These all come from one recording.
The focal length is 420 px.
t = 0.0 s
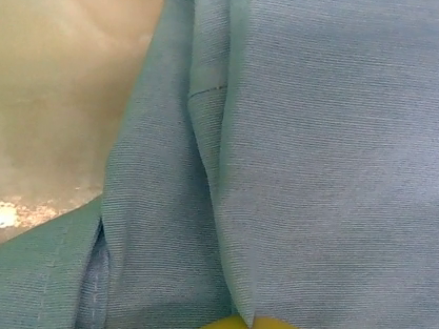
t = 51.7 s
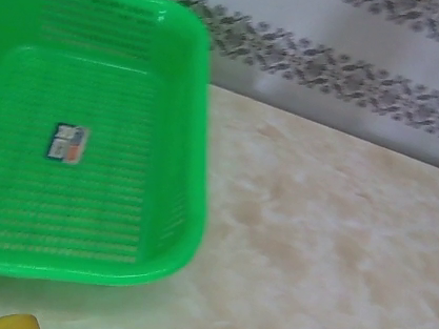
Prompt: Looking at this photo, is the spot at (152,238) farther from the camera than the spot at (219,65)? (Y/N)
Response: N

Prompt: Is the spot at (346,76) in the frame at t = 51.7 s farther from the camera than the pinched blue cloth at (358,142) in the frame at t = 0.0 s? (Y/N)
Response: Y

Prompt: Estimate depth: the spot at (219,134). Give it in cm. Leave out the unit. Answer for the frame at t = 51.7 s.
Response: 54.8

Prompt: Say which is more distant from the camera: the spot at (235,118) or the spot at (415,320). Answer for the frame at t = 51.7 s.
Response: spot at (235,118)

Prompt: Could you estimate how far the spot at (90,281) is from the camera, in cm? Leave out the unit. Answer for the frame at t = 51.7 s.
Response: 29.3

